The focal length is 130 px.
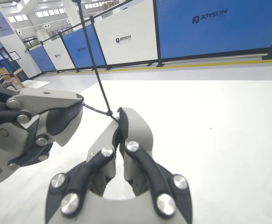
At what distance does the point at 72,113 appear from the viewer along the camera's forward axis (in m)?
0.108

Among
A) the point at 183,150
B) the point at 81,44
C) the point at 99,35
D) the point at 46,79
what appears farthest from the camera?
the point at 46,79

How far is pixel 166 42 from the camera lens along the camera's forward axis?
2244 mm

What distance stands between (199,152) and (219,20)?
2213 mm

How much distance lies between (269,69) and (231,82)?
1.666 m

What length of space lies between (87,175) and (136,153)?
34 millimetres

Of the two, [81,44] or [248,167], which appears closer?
[248,167]

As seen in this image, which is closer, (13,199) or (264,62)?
(13,199)

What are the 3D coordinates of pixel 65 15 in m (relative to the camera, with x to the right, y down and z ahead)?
(-3.011, -4.088, 5.216)

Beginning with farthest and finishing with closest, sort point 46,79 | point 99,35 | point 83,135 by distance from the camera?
point 46,79, point 99,35, point 83,135

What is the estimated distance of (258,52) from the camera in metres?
1.815

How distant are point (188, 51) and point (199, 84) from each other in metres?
2.060

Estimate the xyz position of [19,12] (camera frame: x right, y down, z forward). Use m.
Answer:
(-4.319, -3.690, 4.342)

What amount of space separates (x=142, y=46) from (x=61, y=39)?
7.839ft

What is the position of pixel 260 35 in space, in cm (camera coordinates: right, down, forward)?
(146.6, -90.0, 171.9)

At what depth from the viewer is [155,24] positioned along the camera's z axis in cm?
216.2

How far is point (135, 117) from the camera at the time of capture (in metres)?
0.110

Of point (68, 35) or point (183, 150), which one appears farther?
point (68, 35)

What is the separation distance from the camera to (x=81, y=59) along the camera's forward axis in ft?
11.179

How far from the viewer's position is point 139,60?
2667mm

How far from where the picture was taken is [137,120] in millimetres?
108

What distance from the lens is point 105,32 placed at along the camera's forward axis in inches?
104.10

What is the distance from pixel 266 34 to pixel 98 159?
2.408 m
